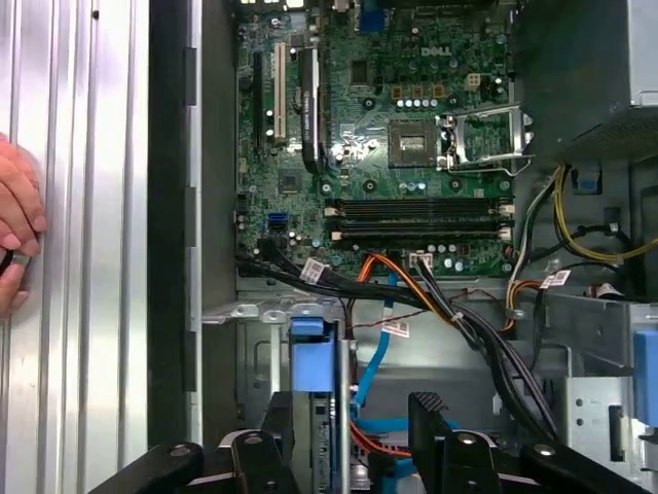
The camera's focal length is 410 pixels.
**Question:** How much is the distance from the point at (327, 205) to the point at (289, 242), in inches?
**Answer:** Approximately 1.8 in

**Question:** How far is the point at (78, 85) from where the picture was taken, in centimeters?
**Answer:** Approximately 40.7 cm

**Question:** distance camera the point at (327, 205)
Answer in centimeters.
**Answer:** Approximately 35.0 cm

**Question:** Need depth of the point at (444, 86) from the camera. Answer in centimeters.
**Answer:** Approximately 36.7 cm

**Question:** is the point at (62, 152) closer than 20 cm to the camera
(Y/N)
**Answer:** N

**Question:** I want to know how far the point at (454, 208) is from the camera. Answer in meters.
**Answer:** Approximately 0.356 m

